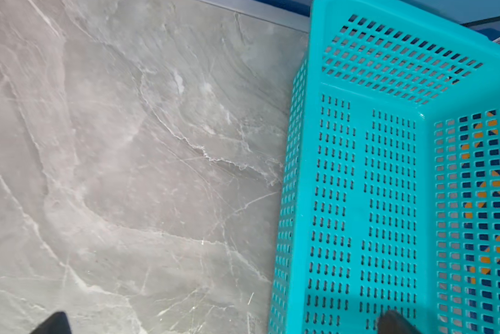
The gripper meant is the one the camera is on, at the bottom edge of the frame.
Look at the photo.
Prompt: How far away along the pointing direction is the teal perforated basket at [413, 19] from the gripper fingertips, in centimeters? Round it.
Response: Roughly 26 cm

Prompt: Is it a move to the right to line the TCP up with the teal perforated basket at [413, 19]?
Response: Yes

